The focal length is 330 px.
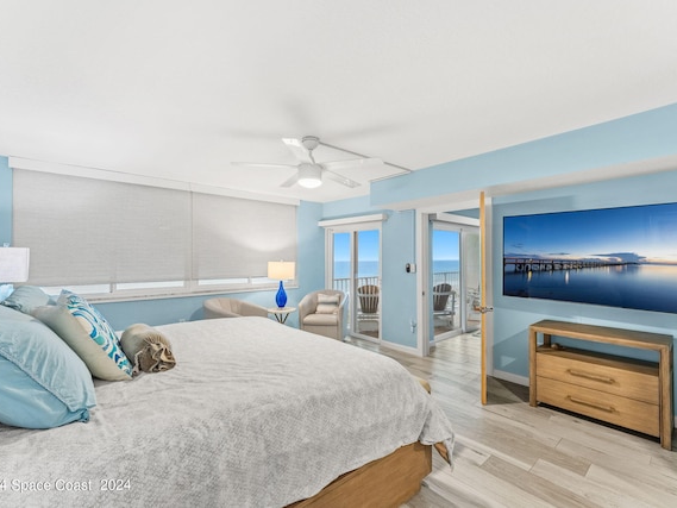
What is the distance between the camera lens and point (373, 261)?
5354mm

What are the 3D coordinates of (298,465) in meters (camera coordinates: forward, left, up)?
(1.38, 0.17, -0.89)

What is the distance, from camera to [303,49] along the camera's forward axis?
1643mm

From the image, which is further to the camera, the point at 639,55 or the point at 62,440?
the point at 639,55

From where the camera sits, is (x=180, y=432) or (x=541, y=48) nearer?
(x=180, y=432)

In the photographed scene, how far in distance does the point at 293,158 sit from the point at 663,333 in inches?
141

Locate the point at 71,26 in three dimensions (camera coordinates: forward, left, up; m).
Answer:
(1.51, 1.21, 1.03)

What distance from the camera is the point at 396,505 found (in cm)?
179

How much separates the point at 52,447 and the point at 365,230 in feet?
15.2

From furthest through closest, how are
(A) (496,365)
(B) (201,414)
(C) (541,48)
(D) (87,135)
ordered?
1. (A) (496,365)
2. (D) (87,135)
3. (C) (541,48)
4. (B) (201,414)

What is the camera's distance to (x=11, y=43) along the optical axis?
1.62 metres

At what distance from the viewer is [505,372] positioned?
3600 mm

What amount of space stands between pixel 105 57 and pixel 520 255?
3588 millimetres

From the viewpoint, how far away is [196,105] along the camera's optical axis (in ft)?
7.32

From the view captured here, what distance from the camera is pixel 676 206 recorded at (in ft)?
8.03

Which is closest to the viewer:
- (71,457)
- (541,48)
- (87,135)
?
(71,457)

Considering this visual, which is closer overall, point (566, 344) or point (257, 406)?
point (257, 406)

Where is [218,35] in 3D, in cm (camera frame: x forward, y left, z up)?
(155, 56, 103)

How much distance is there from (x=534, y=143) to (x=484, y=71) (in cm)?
133

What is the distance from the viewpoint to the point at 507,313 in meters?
3.56

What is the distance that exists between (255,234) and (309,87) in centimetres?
342

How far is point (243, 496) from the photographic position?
4.01ft

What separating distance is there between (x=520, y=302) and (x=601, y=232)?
103 cm
